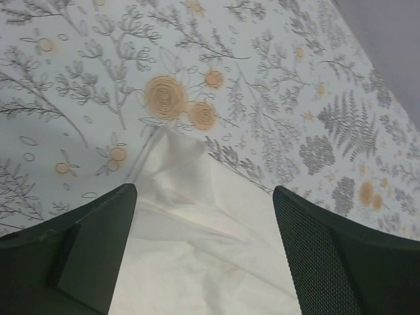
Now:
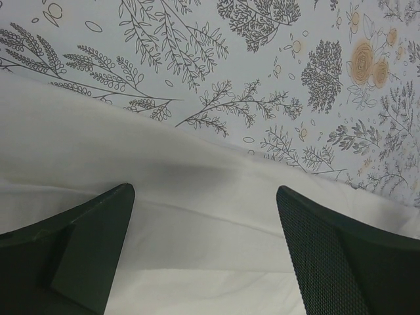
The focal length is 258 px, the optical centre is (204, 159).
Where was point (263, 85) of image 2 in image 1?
[313, 193]
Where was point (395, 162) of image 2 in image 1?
hidden
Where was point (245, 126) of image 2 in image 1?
hidden
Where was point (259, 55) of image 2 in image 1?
[313, 177]
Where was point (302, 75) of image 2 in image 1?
[333, 193]
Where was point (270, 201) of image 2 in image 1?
hidden
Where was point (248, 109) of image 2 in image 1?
hidden
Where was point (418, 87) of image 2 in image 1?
[403, 218]
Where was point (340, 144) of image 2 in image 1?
hidden
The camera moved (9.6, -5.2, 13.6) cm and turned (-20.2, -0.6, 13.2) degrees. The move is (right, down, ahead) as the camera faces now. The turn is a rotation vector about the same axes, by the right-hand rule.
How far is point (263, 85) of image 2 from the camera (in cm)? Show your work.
Same point in image 1: (313, 193)
Lens distortion: small
Without the rotation = (313, 193) rotated by (20.2, 0.6, -13.2) degrees = (314, 74)
Parallax in x = 314 - 263 = 51 px
Pixels from centre = 314 - 204 = 110 px
Depth = (focal length * move right - pixels from centre * move ahead) / parallax = (258 * 9.6 - 110 * 13.6) / 51 = (2476.8 - 1496) / 51 = 980.8 / 51 = 19.2 cm
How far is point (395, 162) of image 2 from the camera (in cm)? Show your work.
Same point in image 1: hidden, so can't triangulate
Depth by eye ≈ 34.4 cm
